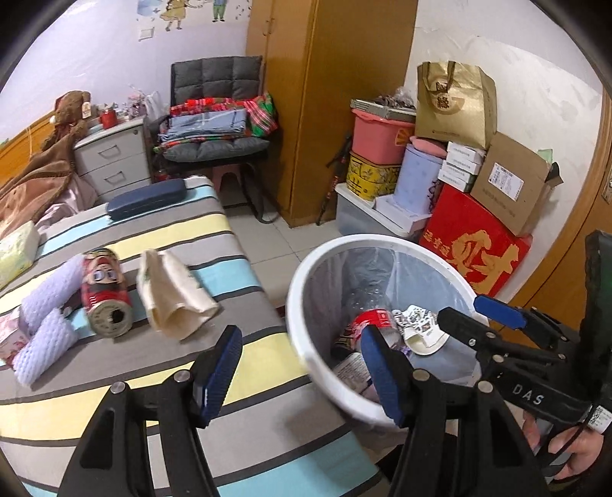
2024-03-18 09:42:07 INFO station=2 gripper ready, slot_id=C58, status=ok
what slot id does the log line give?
the slot id in the log is C58.
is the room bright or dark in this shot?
bright and evenly lit
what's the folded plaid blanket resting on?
the grey padded chair
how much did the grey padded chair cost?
i can't tell the chair's price from a photo.
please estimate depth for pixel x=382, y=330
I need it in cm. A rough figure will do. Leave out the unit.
26
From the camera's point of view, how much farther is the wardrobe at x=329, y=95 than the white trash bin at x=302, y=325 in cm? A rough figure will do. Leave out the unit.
53
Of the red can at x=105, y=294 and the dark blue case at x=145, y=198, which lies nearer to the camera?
red can
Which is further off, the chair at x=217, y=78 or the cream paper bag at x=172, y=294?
chair
